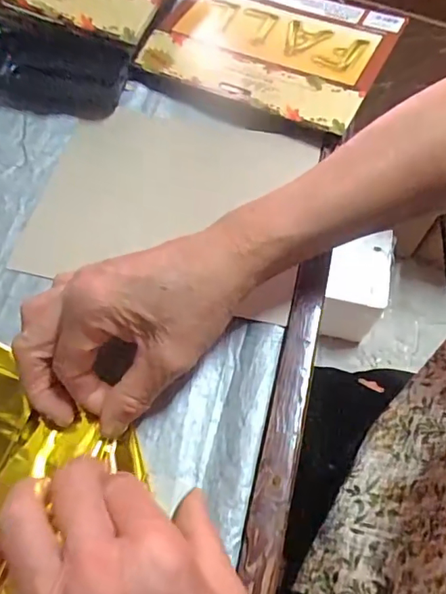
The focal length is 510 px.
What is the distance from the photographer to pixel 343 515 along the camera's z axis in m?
0.324

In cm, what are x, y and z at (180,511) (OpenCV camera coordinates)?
(-2.3, 11.5, 26.8)

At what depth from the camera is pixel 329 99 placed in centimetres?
40.2

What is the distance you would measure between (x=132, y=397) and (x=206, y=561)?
90 mm

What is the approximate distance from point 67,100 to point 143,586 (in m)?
0.369

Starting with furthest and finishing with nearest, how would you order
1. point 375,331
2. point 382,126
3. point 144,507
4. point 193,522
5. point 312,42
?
point 375,331, point 312,42, point 382,126, point 193,522, point 144,507

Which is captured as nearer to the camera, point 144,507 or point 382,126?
point 144,507

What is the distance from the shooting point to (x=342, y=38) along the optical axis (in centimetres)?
44.3

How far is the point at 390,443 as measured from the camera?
343mm

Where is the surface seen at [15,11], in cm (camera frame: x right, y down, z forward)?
(-16.8, -23.2, 41.8)

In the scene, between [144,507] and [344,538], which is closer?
[144,507]

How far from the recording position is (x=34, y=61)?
1.378 feet

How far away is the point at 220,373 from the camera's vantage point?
0.319 meters

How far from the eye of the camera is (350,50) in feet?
1.420

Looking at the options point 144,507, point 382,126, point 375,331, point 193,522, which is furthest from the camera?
point 375,331

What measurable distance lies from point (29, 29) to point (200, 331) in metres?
0.314

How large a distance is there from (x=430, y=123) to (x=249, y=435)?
0.672 ft

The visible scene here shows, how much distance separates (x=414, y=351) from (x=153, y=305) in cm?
98.0

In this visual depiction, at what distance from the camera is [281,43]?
0.440m

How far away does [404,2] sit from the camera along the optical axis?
4.869 ft

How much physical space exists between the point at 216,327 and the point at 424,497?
153 mm

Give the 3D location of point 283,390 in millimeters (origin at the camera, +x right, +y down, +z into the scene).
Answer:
(36, 57, 305)

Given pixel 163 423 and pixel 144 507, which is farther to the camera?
pixel 163 423
